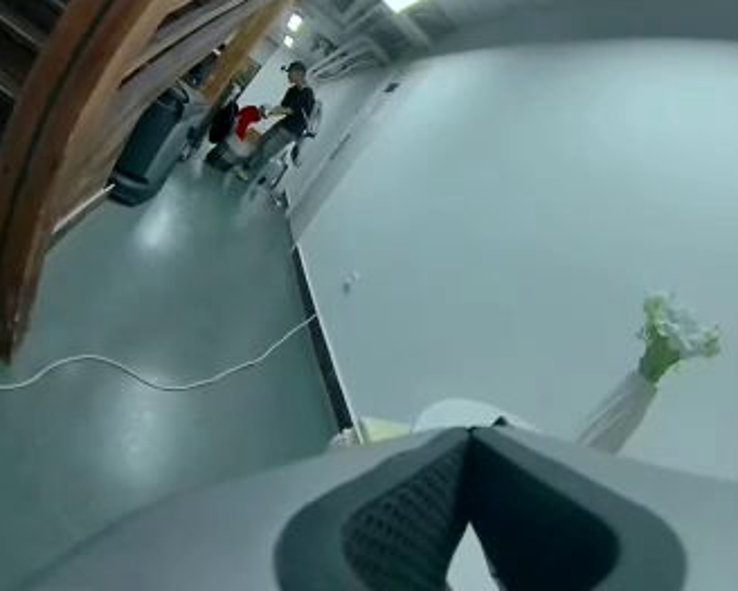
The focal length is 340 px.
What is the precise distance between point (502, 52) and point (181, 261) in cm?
227.3

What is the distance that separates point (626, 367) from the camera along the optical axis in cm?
64.8

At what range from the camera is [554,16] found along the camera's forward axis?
1.44m

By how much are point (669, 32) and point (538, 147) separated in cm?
78.7

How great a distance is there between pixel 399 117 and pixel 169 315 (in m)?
2.10

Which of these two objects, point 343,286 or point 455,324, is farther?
point 343,286

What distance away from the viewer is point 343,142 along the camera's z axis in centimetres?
335.1

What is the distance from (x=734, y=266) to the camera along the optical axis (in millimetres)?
485

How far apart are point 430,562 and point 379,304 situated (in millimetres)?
1521

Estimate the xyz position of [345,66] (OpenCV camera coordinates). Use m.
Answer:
(-0.480, -3.169, 4.234)

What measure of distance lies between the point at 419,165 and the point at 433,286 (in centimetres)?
89.6

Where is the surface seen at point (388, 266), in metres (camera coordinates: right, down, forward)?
(0.091, -0.144, 1.679)

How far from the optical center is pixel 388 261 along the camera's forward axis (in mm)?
1695

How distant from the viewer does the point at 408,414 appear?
118.3 cm

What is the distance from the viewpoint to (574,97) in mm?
1087

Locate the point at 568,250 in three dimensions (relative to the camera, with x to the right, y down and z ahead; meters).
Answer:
(0.596, -0.132, 0.896)

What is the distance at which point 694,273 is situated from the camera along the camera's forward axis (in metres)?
0.57

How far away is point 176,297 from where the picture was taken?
5.209 feet

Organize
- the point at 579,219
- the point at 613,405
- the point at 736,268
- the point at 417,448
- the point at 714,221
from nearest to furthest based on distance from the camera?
the point at 417,448 → the point at 613,405 → the point at 736,268 → the point at 714,221 → the point at 579,219

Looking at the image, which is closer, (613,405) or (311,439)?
(613,405)

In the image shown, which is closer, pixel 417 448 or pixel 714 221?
pixel 417 448

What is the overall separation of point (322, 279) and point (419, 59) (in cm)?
237.7

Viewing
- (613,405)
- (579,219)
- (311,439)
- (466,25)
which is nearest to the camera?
(613,405)
